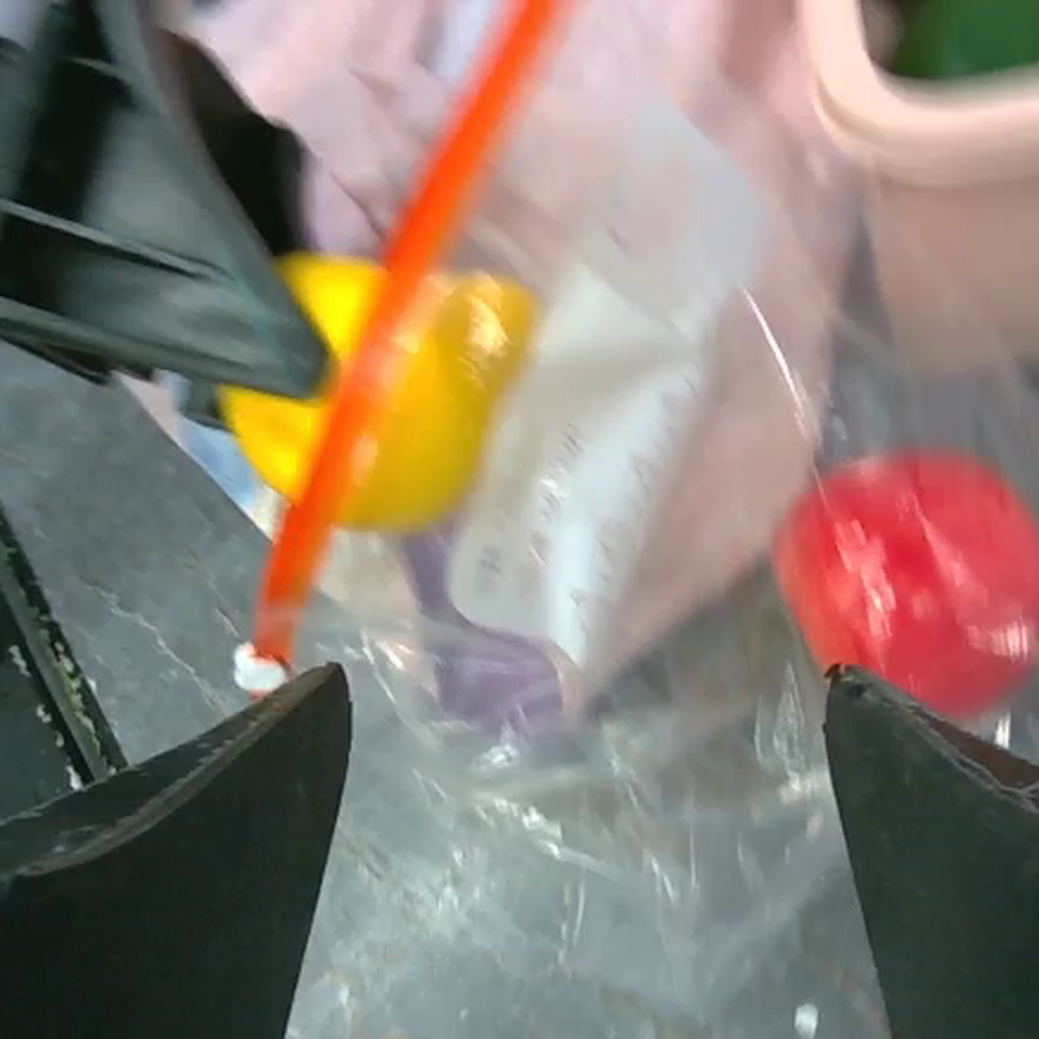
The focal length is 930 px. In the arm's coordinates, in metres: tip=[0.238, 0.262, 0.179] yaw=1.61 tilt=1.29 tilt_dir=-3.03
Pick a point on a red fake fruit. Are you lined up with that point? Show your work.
Red fake fruit: pixel (914, 563)
Going straight down, the gripper lands at: (720, 814)
Gap right in the picture ≈ 0.064 m
Gap up in the picture ≈ 0.056 m
Picture right, in the arm's axes = (cos(yaw), sin(yaw)) = (cos(1.61), sin(1.61)) = (-0.039, 0.999)
Picture up, in the arm's axes = (-sin(yaw), cos(yaw)) = (-0.999, -0.039)
Move = gap right × picture right + gap up × picture up = 0.064 × (-0.039, 0.999) + 0.056 × (-0.999, -0.039) = (-0.058, 0.062) m
New position = tip + move = (0.238, 0.262) + (-0.058, 0.062) = (0.180, 0.324) m
Distance to move = √((-0.058)² + 0.062²) = 0.085 m
Lined up (within 0.02 m)? 0.085 ≥ 0.02, so no
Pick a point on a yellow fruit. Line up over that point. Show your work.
Yellow fruit: pixel (466, 354)
Going straight down, the gripper lands at: (720, 814)
Gap right in the picture ≈ -0.041 m
Gap up in the picture ≈ 0.098 m
Picture right, in the arm's axes = (cos(yaw), sin(yaw)) = (cos(1.61), sin(1.61)) = (-0.039, 0.999)
Picture up, in the arm's axes = (-sin(yaw), cos(yaw)) = (-0.999, -0.039)
Move = gap right × picture right + gap up × picture up = -0.041 × (-0.039, 0.999) + 0.098 × (-0.999, -0.039) = (-0.096, -0.045) m
New position = tip + move = (0.238, 0.262) + (-0.096, -0.045) = (0.142, 0.217) m
Distance to move = √((-0.096)² + (-0.045)²) = 0.106 m
Lined up before moving (within 0.02 m)? 0.106 ≥ 0.02, so no
